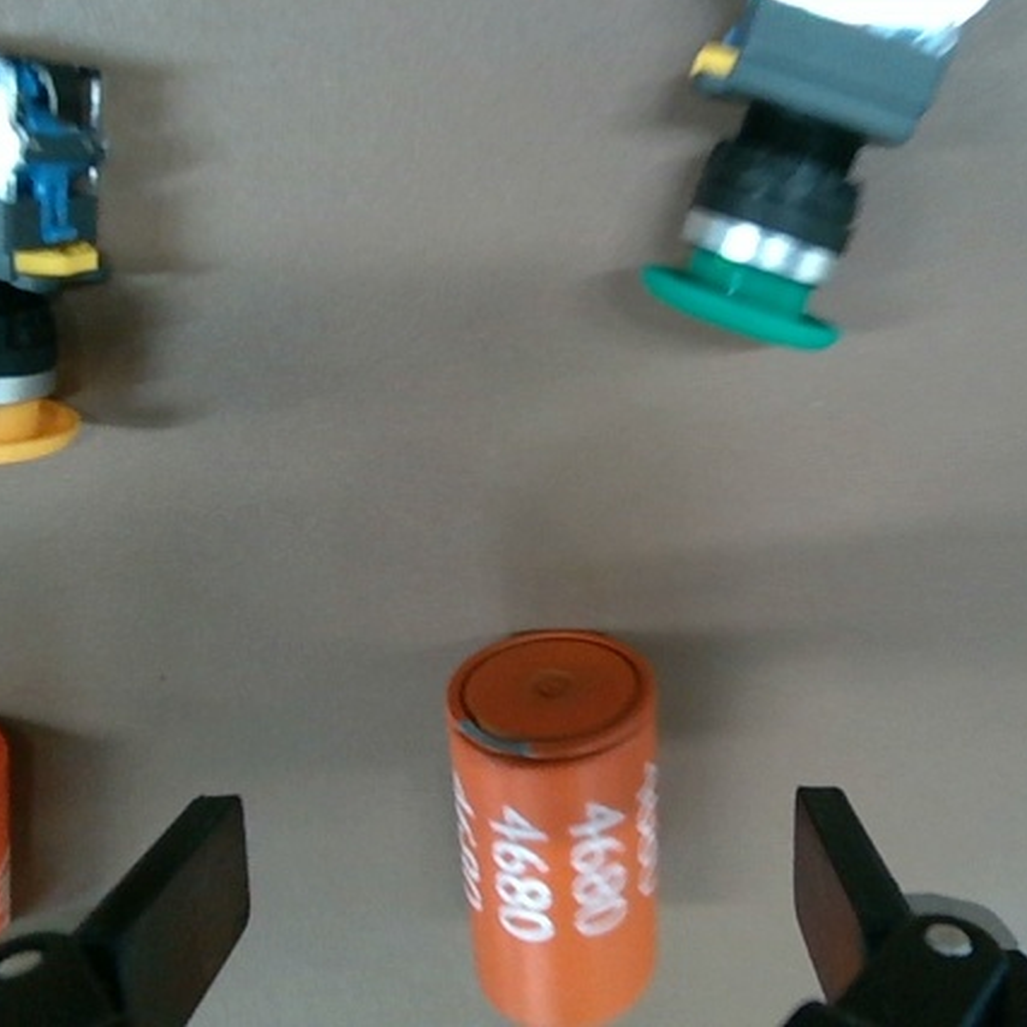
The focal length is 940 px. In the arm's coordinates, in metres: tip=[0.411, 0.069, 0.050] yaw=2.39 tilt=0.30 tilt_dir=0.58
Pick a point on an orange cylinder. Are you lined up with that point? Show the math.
Orange cylinder: at (554, 708)
Where the gripper would land: (545, 700)
Error right in the image: about 0.001 m
Error up in the image: about -0.003 m
Image right, in the arm's axes = (cos(yaw), sin(yaw)) = (cos(2.39), sin(2.39)) = (-0.731, 0.683)
Image up, in the arm's axes = (-sin(yaw), cos(yaw)) = (-0.683, -0.731)
Move = error right * image right + error up * image up = 0.001 * (-0.731, 0.683) + (-0.003) * (-0.683, -0.731) = (0.001, 0.003) m
Goal = tip + move = (0.411, 0.069) + (0.001, 0.003) = (0.412, 0.072) m
Distance to move = sqrt(0.001^2 + 0.003^2) = 0.003 m
Lined up (within 0.02 m)? 0.003 < 0.02, so yes
